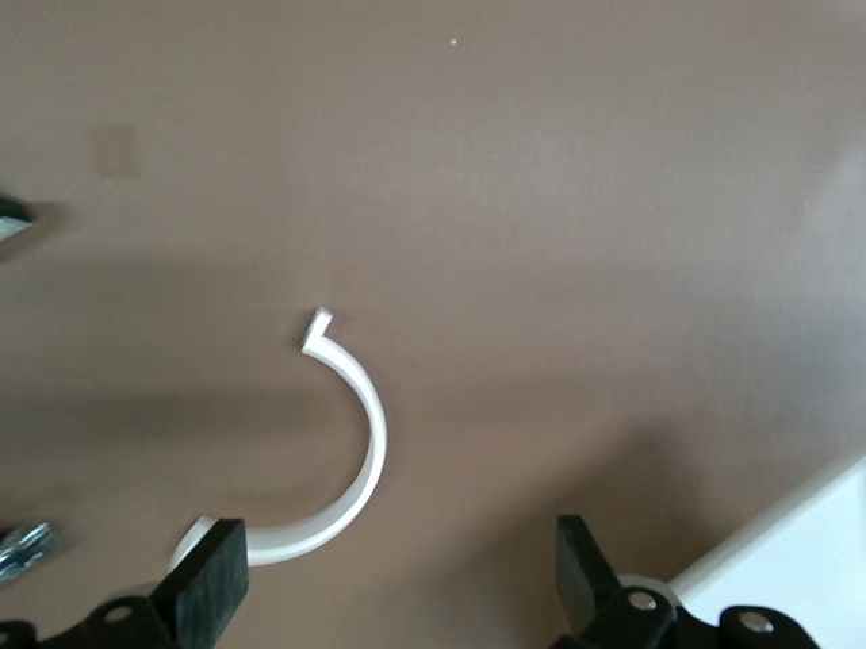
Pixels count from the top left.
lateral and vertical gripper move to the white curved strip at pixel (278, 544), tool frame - Left by 10 centimeters, then down by 10 centimeters.
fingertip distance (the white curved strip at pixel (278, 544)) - 23 centimeters.
